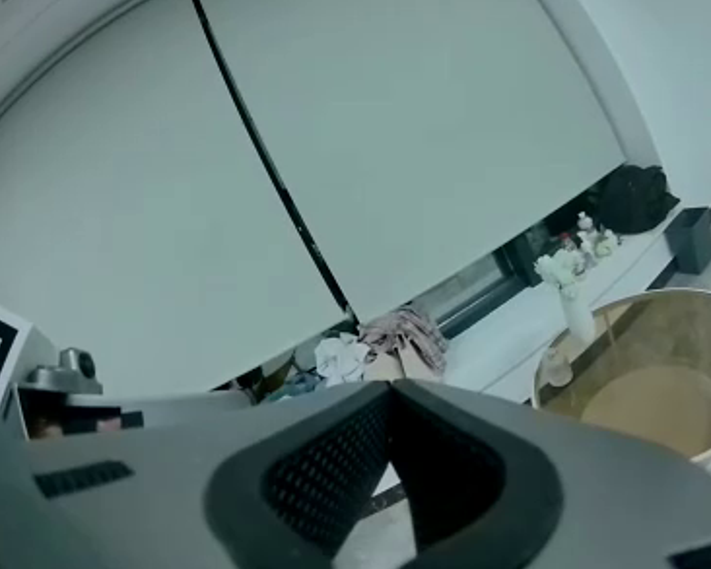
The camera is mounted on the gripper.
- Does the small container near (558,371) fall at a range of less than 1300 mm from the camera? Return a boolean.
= True
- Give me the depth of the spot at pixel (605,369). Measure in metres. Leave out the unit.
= 0.773
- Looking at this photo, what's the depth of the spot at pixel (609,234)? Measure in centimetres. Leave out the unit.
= 107.0
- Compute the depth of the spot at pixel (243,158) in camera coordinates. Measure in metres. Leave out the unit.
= 1.053
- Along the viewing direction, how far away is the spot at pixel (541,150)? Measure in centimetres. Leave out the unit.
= 113.1
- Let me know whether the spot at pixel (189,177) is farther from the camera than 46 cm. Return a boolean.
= True
